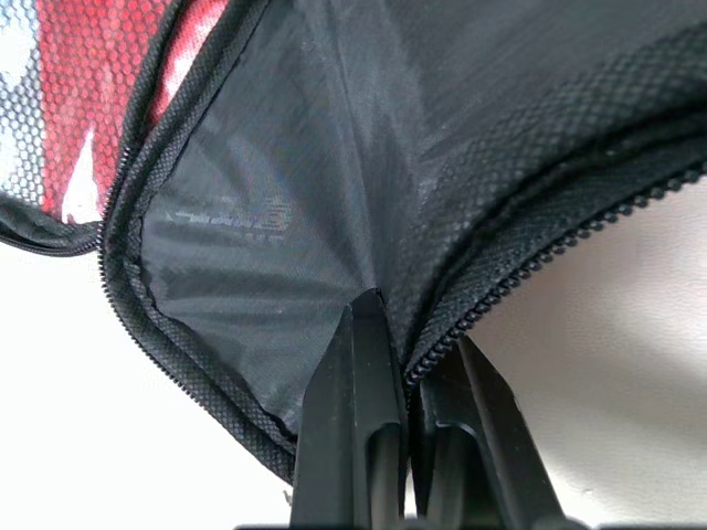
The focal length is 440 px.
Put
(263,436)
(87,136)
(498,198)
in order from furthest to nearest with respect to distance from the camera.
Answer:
(87,136)
(263,436)
(498,198)

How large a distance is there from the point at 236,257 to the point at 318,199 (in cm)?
2.6

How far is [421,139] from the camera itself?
0.096 m

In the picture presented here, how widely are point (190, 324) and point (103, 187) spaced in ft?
0.181

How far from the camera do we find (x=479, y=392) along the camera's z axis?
6.4cm

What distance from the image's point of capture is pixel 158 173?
0.403 feet

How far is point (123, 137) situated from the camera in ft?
0.411

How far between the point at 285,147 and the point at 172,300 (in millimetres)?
51

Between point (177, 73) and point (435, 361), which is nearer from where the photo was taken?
point (435, 361)

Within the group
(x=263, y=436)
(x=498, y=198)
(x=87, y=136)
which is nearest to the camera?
(x=498, y=198)

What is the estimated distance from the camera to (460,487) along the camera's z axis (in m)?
0.062

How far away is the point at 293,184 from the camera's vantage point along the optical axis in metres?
0.110

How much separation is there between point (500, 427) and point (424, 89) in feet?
0.236

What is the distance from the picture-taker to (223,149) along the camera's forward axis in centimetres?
11.7

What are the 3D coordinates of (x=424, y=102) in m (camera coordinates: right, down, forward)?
(0.017, -0.036, 0.097)

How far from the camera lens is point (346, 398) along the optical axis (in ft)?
0.209

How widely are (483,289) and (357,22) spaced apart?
79 mm

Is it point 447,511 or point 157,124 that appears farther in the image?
point 157,124

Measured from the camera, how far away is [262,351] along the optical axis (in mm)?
108

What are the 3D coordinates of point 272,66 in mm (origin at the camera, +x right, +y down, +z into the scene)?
(-20, -52, 113)

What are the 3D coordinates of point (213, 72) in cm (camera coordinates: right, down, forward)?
(-3.6, -5.2, 11.7)

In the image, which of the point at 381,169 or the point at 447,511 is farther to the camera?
the point at 381,169

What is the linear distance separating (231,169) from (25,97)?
0.092 m
